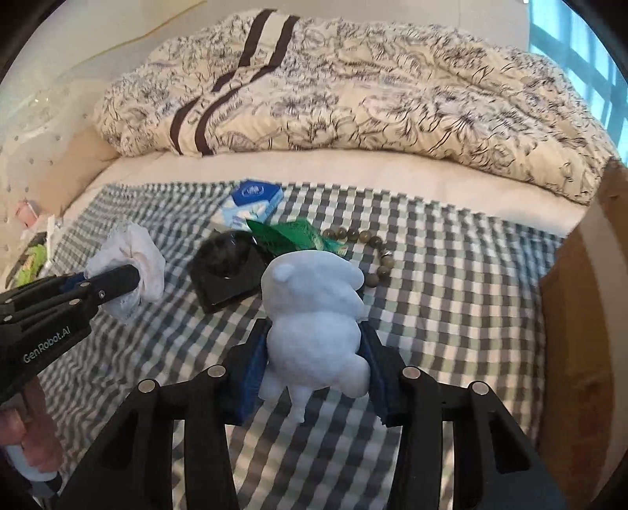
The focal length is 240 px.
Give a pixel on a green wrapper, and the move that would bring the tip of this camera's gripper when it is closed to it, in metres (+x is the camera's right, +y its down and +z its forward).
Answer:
(290, 235), offset (-0.017, -0.056, 0.041)

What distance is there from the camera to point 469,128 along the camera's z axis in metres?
0.245

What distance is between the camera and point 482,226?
0.678 feet

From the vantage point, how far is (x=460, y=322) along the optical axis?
0.526 ft

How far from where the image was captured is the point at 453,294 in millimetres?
175

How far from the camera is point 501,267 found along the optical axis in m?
0.175

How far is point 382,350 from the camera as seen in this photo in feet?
0.293

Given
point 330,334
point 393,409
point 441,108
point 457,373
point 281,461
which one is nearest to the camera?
point 393,409

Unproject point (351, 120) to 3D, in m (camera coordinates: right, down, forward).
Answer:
(0.053, -0.202, 0.296)

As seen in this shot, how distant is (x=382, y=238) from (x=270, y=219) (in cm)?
11.9

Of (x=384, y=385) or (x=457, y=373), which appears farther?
(x=457, y=373)

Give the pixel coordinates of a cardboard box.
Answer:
(577,314)

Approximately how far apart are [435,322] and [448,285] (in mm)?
37

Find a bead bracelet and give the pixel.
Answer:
(373, 251)

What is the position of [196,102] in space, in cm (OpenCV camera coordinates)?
(-27.4, -37.4, 42.3)

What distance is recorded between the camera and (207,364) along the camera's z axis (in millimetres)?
164

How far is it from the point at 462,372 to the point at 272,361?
0.136 metres

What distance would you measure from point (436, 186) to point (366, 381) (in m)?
0.265

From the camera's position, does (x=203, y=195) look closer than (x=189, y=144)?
Yes

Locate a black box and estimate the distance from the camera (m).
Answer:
[225,270], 0.178 m

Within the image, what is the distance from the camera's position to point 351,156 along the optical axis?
1.072 ft
